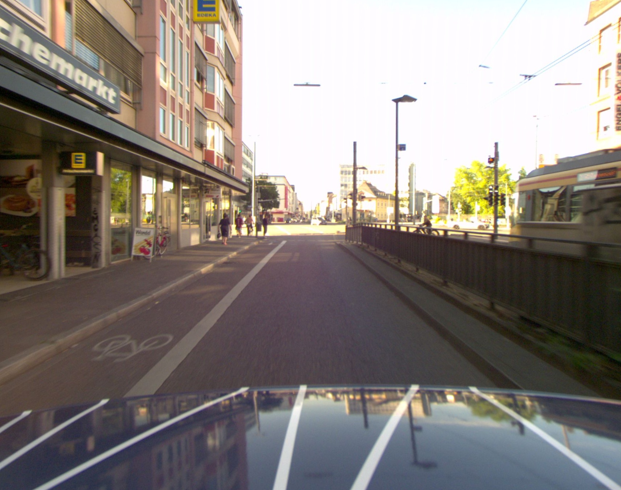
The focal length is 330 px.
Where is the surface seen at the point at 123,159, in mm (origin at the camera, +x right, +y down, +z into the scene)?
(-5494, -2511, 9349)

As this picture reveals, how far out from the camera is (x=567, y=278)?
2.95 metres

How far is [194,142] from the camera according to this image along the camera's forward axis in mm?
15588

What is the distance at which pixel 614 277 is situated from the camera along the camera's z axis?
2.38 metres

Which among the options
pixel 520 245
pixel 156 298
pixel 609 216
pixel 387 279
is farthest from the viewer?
pixel 387 279

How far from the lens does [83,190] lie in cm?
837

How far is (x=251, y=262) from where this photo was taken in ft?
38.9

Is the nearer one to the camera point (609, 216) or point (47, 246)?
point (609, 216)

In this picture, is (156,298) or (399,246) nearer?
(156,298)

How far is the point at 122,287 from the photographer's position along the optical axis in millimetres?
7380

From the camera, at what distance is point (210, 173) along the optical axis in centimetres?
1404

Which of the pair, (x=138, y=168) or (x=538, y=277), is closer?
(x=538, y=277)

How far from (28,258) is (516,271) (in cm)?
885

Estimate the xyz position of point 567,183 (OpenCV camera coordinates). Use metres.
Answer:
(7.88, -1.90, 10.23)

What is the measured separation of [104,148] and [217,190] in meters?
9.69

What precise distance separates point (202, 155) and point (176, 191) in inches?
154

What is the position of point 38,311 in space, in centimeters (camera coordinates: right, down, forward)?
(-464, 112, 561)

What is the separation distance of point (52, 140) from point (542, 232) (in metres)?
13.9

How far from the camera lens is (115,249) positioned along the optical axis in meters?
10.0

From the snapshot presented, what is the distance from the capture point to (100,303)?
20.5 feet

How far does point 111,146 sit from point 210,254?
22.0 ft

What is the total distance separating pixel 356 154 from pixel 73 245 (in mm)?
17267

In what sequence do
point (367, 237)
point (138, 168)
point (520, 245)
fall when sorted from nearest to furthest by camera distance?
point (520, 245)
point (138, 168)
point (367, 237)
